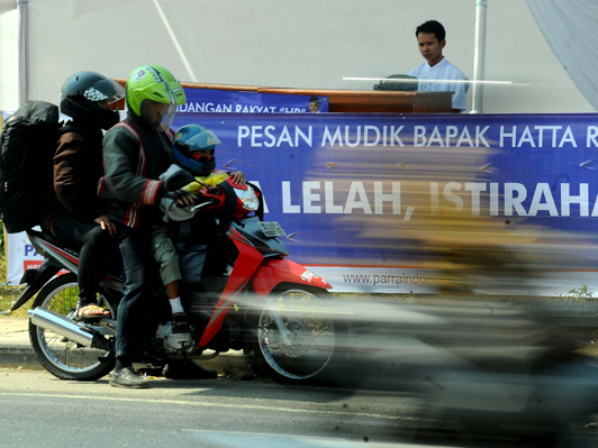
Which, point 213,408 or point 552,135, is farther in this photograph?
point 552,135

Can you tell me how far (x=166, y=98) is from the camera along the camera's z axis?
419 inches

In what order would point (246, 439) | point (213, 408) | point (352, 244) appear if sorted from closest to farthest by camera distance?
point (352, 244) → point (246, 439) → point (213, 408)

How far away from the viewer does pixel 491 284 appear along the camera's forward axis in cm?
485

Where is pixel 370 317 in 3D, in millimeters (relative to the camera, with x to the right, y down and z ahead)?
(210, 275, 4948)

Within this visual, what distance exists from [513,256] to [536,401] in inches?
17.0

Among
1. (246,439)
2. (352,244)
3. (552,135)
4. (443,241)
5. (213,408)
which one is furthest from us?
(552,135)

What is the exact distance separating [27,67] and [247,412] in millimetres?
15246

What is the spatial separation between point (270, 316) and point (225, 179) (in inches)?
37.1

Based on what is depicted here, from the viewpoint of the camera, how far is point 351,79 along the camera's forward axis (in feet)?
22.4

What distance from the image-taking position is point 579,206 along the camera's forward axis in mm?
14162

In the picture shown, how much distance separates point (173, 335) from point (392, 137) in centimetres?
478

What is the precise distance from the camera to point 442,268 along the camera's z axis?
190 inches

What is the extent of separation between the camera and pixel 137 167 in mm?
10598

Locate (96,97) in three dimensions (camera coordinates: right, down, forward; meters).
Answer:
(-1.33, -0.83, 10.97)

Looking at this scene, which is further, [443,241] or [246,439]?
[246,439]

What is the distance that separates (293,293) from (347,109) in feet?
22.2

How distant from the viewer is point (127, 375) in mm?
10590

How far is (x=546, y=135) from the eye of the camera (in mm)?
14226

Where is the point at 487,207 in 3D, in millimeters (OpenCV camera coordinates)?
(557, -50, 4959)

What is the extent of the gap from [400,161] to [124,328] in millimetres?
5263

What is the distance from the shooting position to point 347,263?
1322 cm

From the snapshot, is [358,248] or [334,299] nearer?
[358,248]
